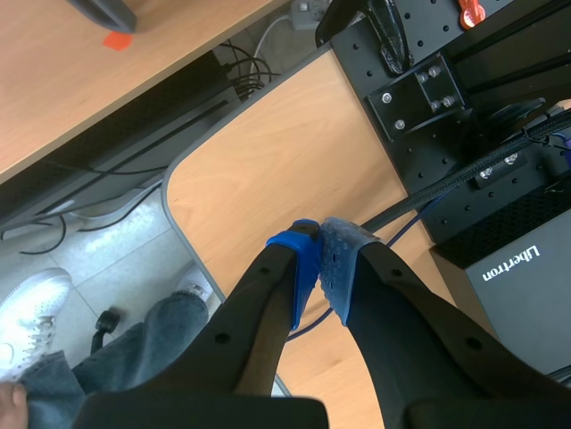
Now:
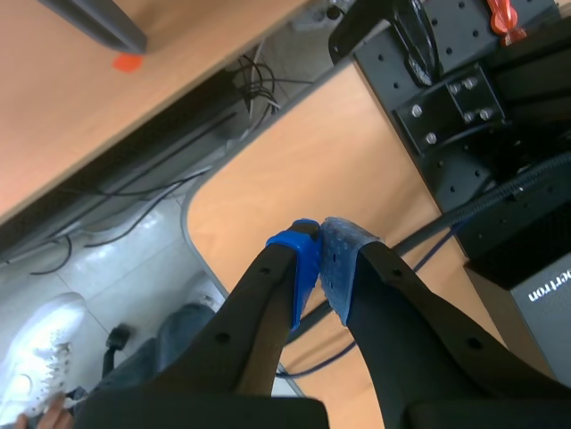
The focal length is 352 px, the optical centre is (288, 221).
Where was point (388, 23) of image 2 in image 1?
[363, 15]
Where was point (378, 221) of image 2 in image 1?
[350, 201]
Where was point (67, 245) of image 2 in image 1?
[61, 227]
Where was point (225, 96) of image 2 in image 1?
[215, 83]
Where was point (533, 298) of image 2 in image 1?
[487, 277]
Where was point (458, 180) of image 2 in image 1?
[426, 167]
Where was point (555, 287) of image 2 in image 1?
[508, 268]
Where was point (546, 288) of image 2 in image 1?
[499, 269]
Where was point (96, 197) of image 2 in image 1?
[89, 173]
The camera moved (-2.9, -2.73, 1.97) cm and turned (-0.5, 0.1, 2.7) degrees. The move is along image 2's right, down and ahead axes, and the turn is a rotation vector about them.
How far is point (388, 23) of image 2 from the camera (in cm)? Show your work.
Same point in image 1: (363, 15)
Lens distortion: small
Corrected for the turn = (363, 15) rotated by (0.5, -0.1, -2.7) degrees = (353, 8)
Disparity in x = 353 - 388 = -35 px
Pixels from centre = 353 - 288 = 65 px
Depth = (focal length * move right - pixels from centre * move ahead) / disparity = (352 * (-2.9) - 65 * 1.97) / (-35) = (-1020.8 - 128.05) / (-35) = -1148.85 / (-35) = 32.8 cm
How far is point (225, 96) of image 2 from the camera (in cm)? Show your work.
Same point in image 1: (215, 83)
Lens distortion: small
Corrected for the turn = (215, 83) rotated by (0.5, -0.1, -2.7) degrees = (208, 83)
Disparity in x = 208 - 225 = -17 px
Pixels from centre = 208 - 288 = -80 px
Depth = (focal length * move right - pixels from centre * move ahead) / disparity = (352 * (-2.9) - (-80) * 1.97) / (-17) = (-1020.8 - (-157.6)) / (-17) = -863.2 / (-17) = 50.8 cm
